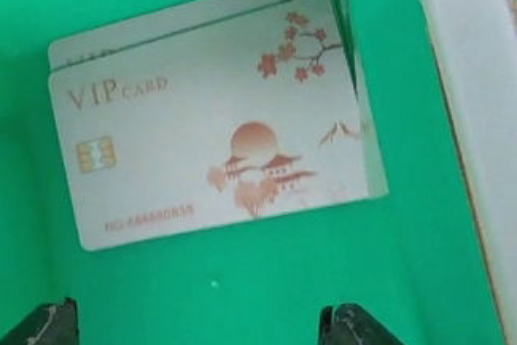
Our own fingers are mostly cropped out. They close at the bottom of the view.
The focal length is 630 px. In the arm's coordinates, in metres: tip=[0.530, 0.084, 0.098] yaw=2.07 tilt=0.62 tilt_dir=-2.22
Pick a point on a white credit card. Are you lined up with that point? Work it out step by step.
White credit card: at (221, 123)
Where the gripper would land if lowered vertically: (280, 269)
Offset right in the image ≈ -0.015 m
Offset up in the image ≈ 0.040 m
Image right, in the arm's axes = (cos(yaw), sin(yaw)) = (cos(2.07), sin(2.07)) = (-0.479, 0.878)
Image up, in the arm's axes = (-sin(yaw), cos(yaw)) = (-0.878, -0.479)
Move = offset right × image right + offset up × image up = -0.015 × (-0.479, 0.878) + 0.040 × (-0.878, -0.479) = (-0.028, -0.032) m
New position = tip + move = (0.530, 0.084) + (-0.028, -0.032) = (0.502, 0.052) m
Length of the move = √((-0.028)² + (-0.032)²) = 0.043 m
Lined up (within 0.02 m)? 0.043 ≥ 0.02, so no
